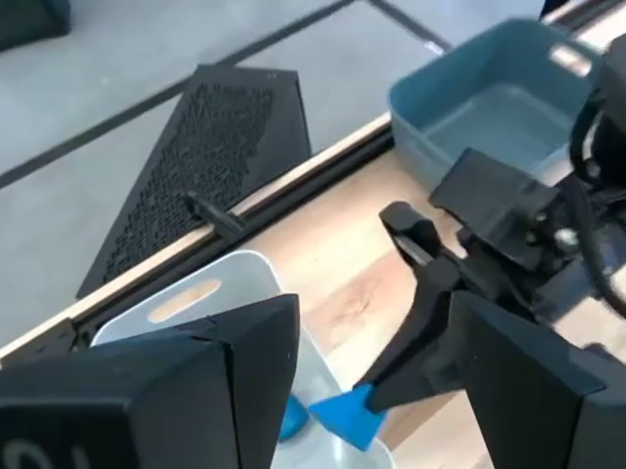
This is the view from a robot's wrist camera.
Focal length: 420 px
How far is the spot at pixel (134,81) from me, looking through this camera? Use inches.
I'd estimate 73.8 in.
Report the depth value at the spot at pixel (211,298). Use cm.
Looks like 34.1 cm.
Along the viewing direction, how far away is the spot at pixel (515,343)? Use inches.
Roughly 2.8 in from the viewpoint.
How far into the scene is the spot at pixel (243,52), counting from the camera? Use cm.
Around 190.0 cm.
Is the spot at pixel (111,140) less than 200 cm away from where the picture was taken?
Yep.
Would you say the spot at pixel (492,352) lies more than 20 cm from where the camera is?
Nope.
